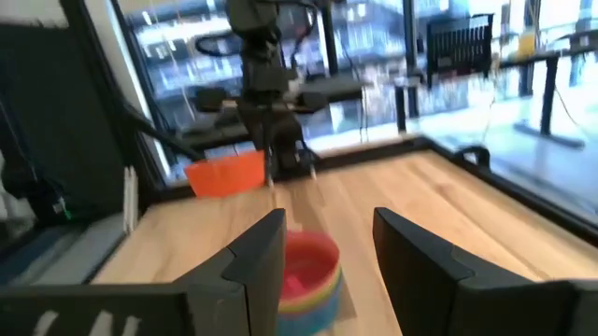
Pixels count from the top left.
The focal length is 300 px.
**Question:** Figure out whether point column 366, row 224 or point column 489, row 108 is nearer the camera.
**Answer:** Point column 366, row 224

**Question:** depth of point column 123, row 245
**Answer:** About 60.7 cm

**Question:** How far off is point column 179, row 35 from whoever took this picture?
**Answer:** About 331.6 cm

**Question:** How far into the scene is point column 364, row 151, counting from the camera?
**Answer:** About 82.9 cm

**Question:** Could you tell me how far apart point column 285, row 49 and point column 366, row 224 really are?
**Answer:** About 31.8 cm

